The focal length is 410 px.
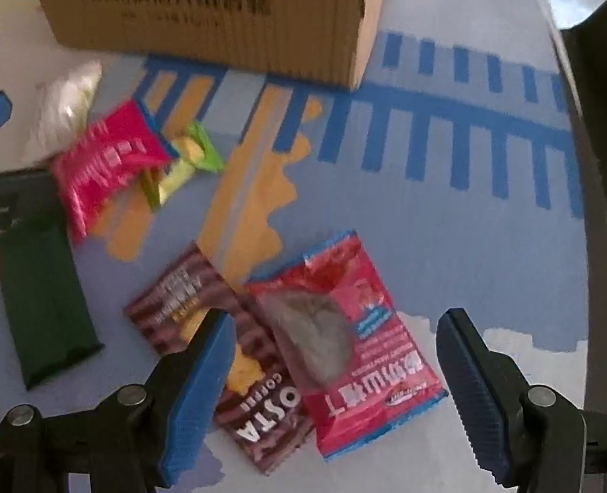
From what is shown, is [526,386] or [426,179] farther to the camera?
[426,179]

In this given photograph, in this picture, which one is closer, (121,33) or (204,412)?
(204,412)

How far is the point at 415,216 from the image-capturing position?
187mm

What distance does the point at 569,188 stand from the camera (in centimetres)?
19.1

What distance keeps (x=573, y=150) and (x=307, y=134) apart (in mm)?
160

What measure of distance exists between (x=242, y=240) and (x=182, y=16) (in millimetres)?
129

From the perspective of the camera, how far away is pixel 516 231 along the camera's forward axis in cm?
18.3

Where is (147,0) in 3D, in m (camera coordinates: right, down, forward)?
(-0.091, -0.134, 0.185)

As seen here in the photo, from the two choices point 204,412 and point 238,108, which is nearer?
point 204,412

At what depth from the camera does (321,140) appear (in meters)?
0.20

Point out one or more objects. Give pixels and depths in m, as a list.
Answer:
- red packet (357, 339): 0.150 m

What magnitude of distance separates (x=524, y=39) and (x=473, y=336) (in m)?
0.26

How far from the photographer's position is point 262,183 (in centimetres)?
19.6

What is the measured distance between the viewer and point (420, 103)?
0.21 meters

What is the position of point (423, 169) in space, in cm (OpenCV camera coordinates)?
(6.0, -3.8, 19.8)

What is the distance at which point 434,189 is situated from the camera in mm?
193

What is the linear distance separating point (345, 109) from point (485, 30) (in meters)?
0.14

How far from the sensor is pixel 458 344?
0.10 metres
